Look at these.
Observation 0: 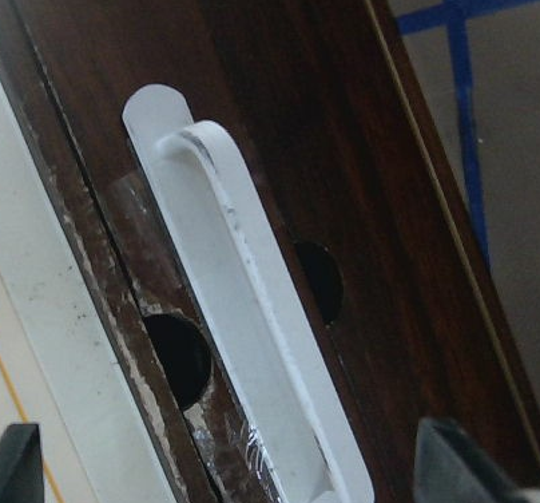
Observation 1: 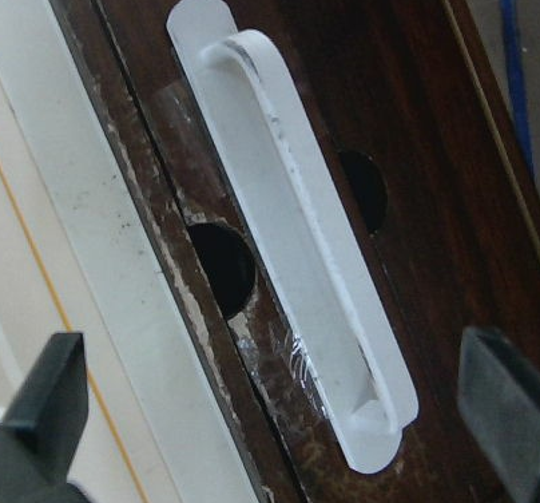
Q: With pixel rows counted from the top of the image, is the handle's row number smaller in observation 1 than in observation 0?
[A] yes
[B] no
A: [A] yes
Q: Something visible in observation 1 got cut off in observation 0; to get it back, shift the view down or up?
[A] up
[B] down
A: [B] down
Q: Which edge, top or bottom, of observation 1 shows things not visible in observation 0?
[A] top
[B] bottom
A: [B] bottom
